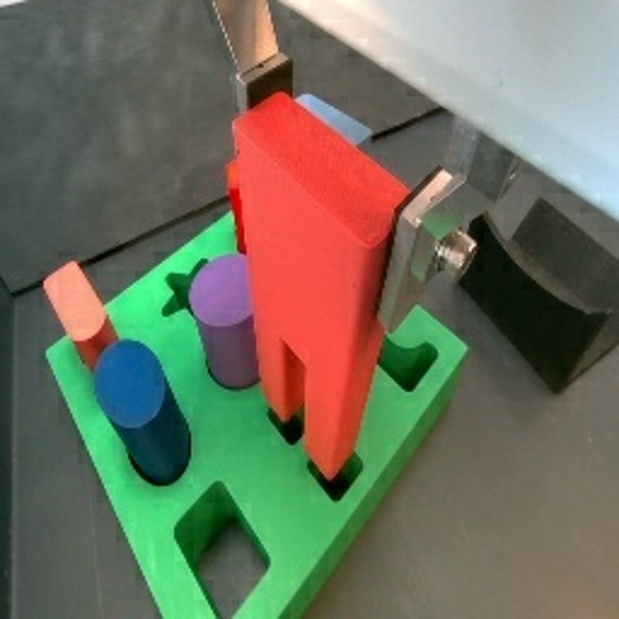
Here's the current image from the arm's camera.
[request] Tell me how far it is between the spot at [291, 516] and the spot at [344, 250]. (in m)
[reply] Estimated: 0.150 metres.
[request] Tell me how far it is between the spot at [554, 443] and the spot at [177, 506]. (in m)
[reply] Estimated: 0.276 metres.
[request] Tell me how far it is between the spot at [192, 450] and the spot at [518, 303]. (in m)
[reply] Estimated: 0.274 metres.
